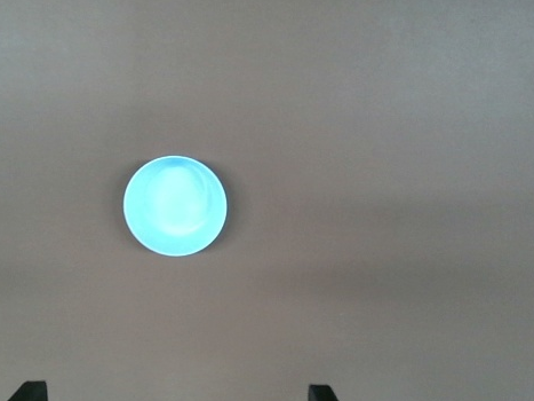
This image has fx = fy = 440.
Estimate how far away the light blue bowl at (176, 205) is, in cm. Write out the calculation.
Physical size ~ 12.3 cm
Edge pixels: (124, 206), (226, 206)
Size in pixels = 226 - 124 = 102 px
Depth = focal length * physical size / size in pixels = 440 * 12.3 / 102 = 53.1 cm
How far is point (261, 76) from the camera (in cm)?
52.2
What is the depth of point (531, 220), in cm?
57.2
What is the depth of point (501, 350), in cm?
62.4
